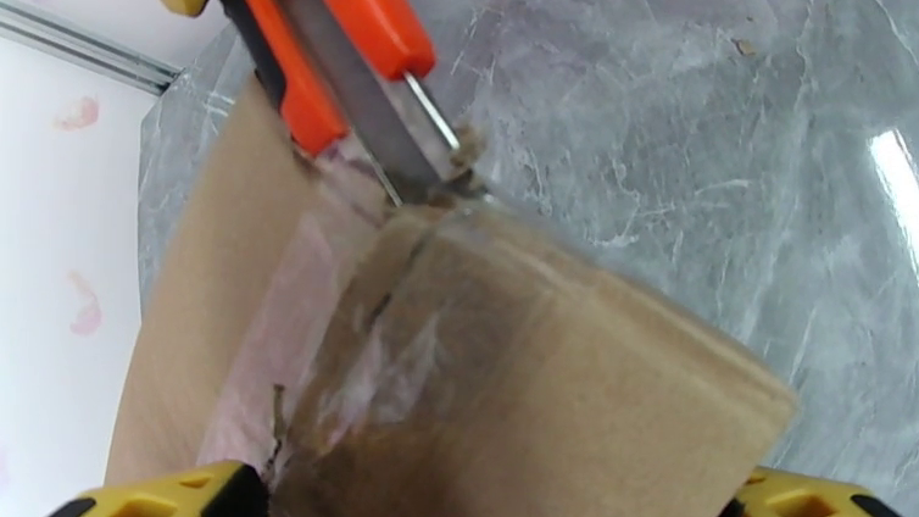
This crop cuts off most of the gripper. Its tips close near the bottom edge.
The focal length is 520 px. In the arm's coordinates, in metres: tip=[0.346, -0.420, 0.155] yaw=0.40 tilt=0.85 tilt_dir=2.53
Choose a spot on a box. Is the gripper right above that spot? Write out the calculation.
Box: at (547, 407)
Spot straight below the gripper: (488, 492)
Gap right in the image ≈ 0.020 m
Gap up in the image ≈ 0.021 m
Image right, in the arm's axes = (cos(yaw), sin(yaw)) = (cos(0.40), sin(0.40)) = (0.921, 0.389)
Image up, in the arm's axes = (-sin(yaw), cos(yaw)) = (-0.389, 0.921)
Move = gap right × image right + gap up × image up = 0.020 × (0.921, 0.389) + 0.021 × (-0.389, 0.921) = (0.010, 0.027) m
Target = tip + move = (0.346, -0.420) + (0.010, 0.027) = (0.356, -0.393) m
Distance to move = √(0.010² + 0.027²) = 0.029 m
Lined up (within 0.02 m)? 0.029 ≥ 0.02, so no
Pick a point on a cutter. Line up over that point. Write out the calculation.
Cutter: at (354, 18)
Spot straight below the gripper: (488, 492)
Gap right in the image ≈ -0.005 m
Gap up in the image ≈ 0.081 m
Image right, in the arm's axes = (cos(yaw), sin(yaw)) = (cos(0.40), sin(0.40)) = (0.921, 0.389)
Image up, in the arm's axes = (-sin(yaw), cos(yaw)) = (-0.389, 0.921)
Move = gap right × image right + gap up × image up = -0.005 × (0.921, 0.389) + 0.081 × (-0.389, 0.921) = (-0.036, 0.073) m
Target = tip + move = (0.346, -0.420) + (-0.036, 0.073) = (0.310, -0.347) m
Distance to move = √((-0.036)² + 0.073²) = 0.081 m
Lined up to begin with (within 0.02 m)? 0.081 ≥ 0.02, so no
